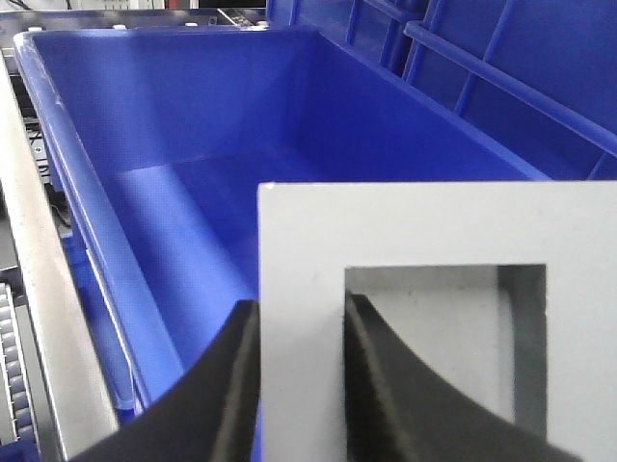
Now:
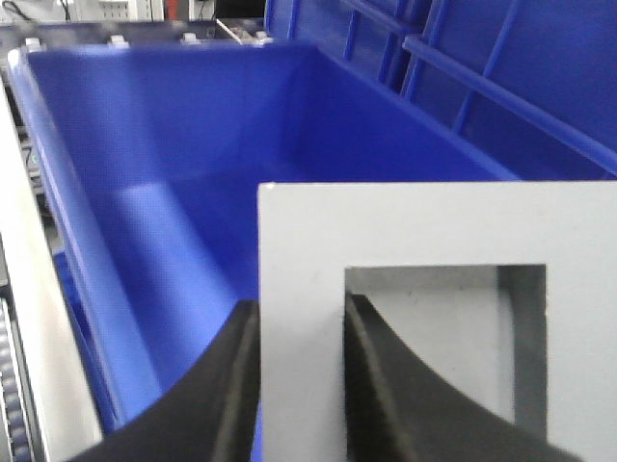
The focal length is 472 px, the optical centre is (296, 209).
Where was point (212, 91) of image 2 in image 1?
[215, 76]
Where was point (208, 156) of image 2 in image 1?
[211, 140]
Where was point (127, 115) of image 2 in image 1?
[131, 99]
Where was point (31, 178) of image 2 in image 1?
[37, 160]
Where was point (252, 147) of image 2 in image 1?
[254, 132]
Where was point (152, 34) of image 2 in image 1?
[154, 22]
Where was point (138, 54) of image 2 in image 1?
[141, 37]
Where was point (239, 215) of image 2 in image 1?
[242, 198]
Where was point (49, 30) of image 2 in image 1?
[52, 19]
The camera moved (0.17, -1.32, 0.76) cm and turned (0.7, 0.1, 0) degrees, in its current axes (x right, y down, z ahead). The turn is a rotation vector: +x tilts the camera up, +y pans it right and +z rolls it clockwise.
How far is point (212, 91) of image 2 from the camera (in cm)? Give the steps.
Same point in image 1: (215, 76)
Lens distortion: small
With the camera's turn undone = (215, 76) rotated by (-0.7, -0.1, 0) degrees = (214, 82)
Parallax in y = 82 - 91 = -9 px, too small to triangulate
Depth ~ 54.7 cm
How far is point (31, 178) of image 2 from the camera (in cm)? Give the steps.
Same point in image 1: (37, 160)
Lens distortion: small
With the camera's turn undone = (37, 160) rotated by (-0.7, -0.1, 0) degrees = (36, 166)
Parallax in y = 166 - 178 = -12 px
Pixels from centre = 166 - 209 = -43 px
Depth = (focal length * move down - pixels from centre * move ahead) / parallax = (472 * (-1.32) - (-43) * 0.76) / (-12) = (-623.04 - (-32.68)) / (-12) = -590.36 / (-12) = 49.2 cm
